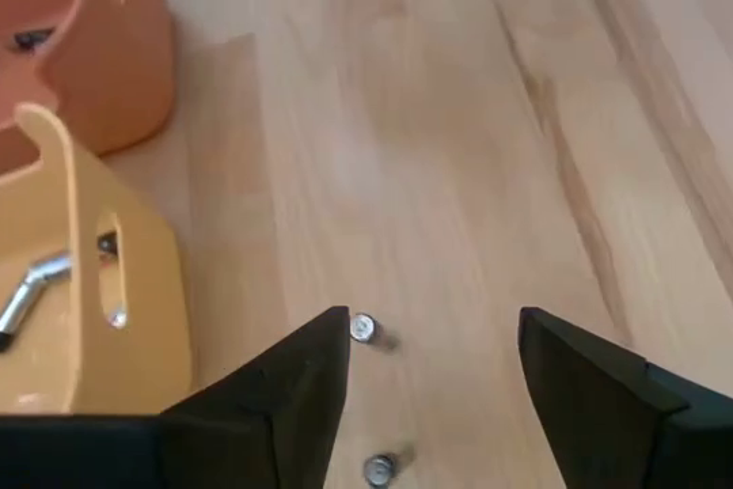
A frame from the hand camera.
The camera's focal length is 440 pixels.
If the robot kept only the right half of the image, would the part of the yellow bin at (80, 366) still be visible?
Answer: no
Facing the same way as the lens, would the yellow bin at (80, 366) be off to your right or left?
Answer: left
